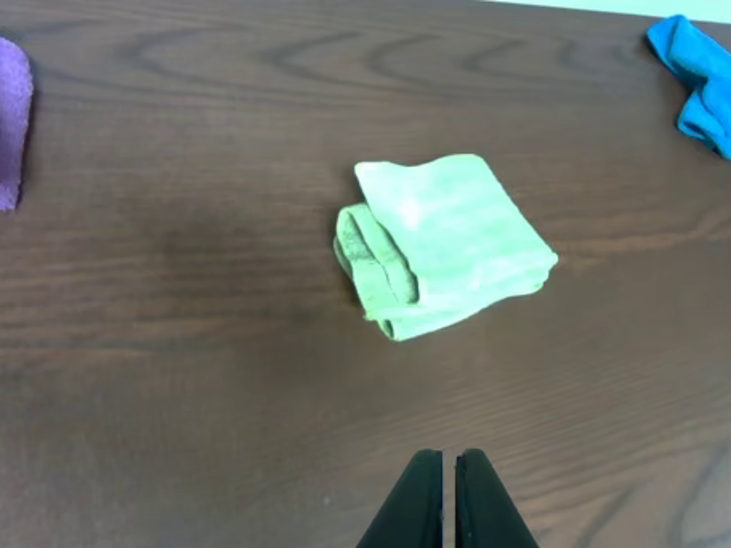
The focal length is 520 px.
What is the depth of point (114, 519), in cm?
27.0
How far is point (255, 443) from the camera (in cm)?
31.0
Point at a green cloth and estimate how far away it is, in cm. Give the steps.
Position in the image: (443, 250)
Opposite edges: (411, 167), (469, 314)
Size in pixels = sqrt((469 - 411)**2 + (314 - 167)**2) = 158 px
Physical size ~ 11.8 cm
Distance = focal length * physical size / size in pixels = 520 * 11.8 / 158 = 38.8 cm
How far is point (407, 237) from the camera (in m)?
0.36
